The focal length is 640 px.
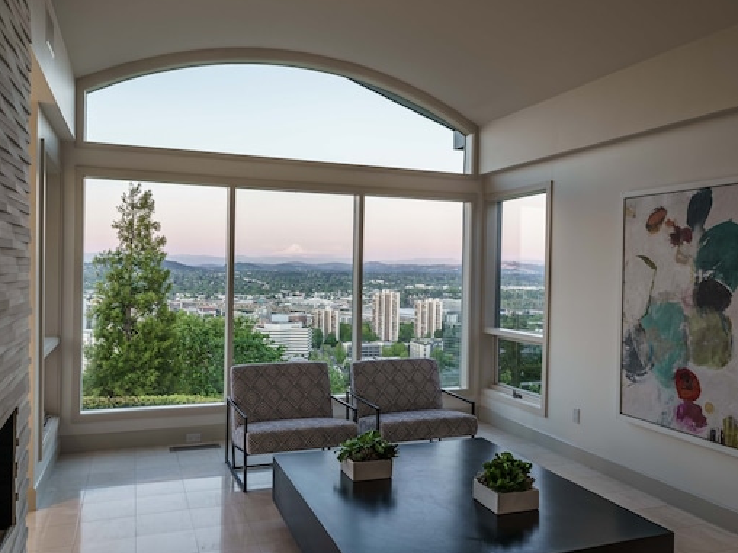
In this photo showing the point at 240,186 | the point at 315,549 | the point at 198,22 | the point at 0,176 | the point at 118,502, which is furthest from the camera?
the point at 240,186

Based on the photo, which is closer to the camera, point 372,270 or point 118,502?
point 118,502

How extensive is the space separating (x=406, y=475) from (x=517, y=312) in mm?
2994

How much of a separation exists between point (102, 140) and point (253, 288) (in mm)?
1827

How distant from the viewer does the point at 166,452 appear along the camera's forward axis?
547 cm

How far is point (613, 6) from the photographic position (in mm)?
4061

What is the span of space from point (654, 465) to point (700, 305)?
1.24 meters

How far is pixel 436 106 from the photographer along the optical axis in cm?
651

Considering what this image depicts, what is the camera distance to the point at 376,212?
6.53 m

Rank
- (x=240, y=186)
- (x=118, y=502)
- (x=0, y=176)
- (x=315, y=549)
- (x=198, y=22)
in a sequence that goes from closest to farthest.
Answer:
(x=0, y=176)
(x=315, y=549)
(x=118, y=502)
(x=198, y=22)
(x=240, y=186)

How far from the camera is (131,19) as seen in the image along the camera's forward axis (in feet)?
15.6

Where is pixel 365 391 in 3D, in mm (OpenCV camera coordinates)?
(-29, 984, 5487)

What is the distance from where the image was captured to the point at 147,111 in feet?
18.7

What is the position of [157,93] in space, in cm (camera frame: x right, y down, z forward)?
(-187, -162, 574)

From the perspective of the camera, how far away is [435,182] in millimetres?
6690

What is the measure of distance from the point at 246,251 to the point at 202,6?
2.18 metres

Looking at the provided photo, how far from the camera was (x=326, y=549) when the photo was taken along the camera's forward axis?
9.73 ft

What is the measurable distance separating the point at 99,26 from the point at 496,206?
13.2 ft

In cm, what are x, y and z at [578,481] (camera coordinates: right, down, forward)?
(160, 156, 482)

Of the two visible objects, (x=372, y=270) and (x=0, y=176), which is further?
(x=372, y=270)

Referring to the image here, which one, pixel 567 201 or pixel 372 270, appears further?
pixel 372 270

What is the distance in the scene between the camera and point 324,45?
18.7 ft

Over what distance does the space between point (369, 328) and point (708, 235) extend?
3.40 m
